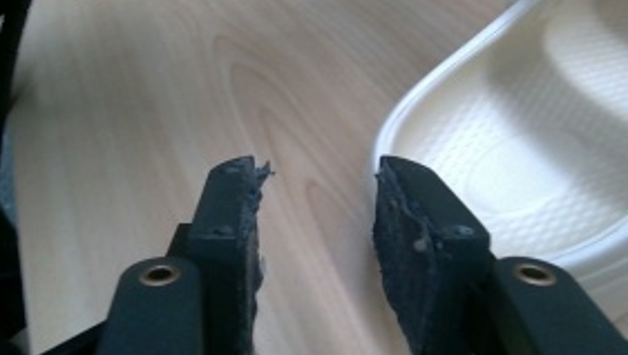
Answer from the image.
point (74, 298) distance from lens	19.1 cm.
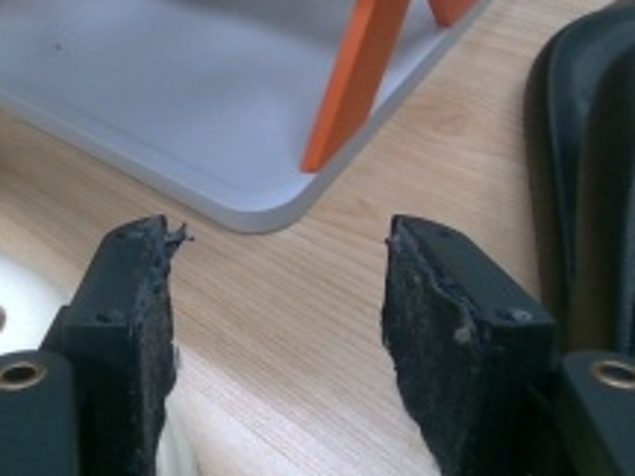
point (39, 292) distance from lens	15.6 cm.
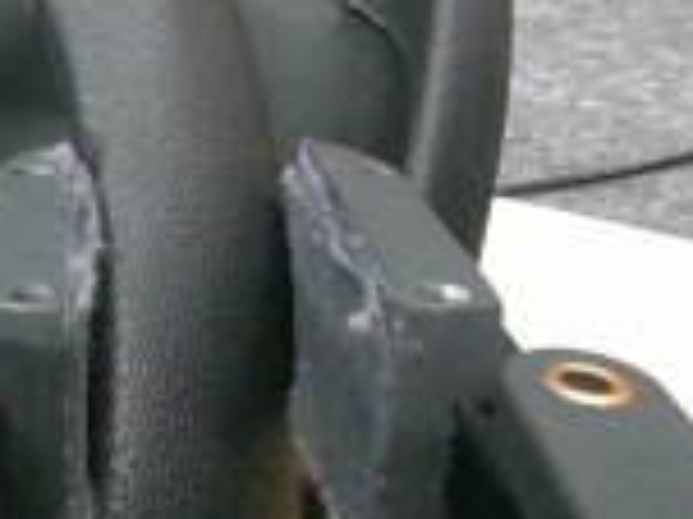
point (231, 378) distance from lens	9.2 cm.
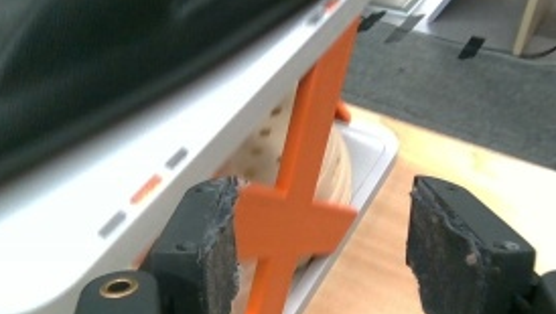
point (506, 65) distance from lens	140.1 cm.
